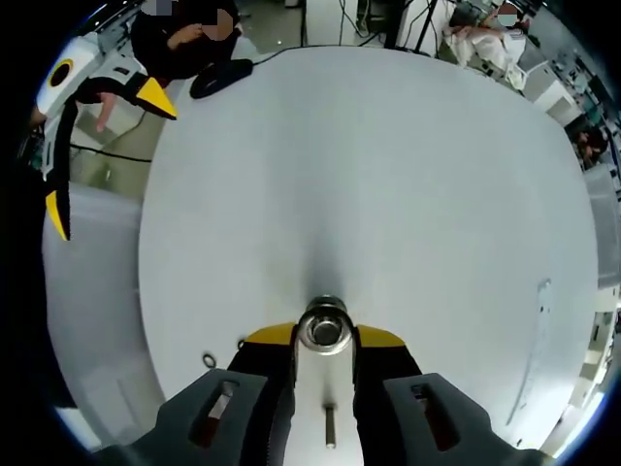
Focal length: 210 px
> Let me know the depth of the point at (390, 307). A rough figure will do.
Seen from the camera, the point at (390, 307) lies at a depth of 17 centimetres.
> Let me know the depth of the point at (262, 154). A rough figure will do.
Seen from the camera, the point at (262, 154) lies at a depth of 21 centimetres.
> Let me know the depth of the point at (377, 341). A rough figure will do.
Seen from the camera, the point at (377, 341) lies at a depth of 9 centimetres.
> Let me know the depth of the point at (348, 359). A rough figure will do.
Seen from the camera, the point at (348, 359) lies at a depth of 17 centimetres.
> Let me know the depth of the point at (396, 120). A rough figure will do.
Seen from the camera, the point at (396, 120) lies at a depth of 21 centimetres.
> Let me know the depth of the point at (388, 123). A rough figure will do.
Seen from the camera, the point at (388, 123) lies at a depth of 21 centimetres.
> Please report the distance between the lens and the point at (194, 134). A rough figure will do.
The point at (194, 134) lies at roughly 22 centimetres from the camera.
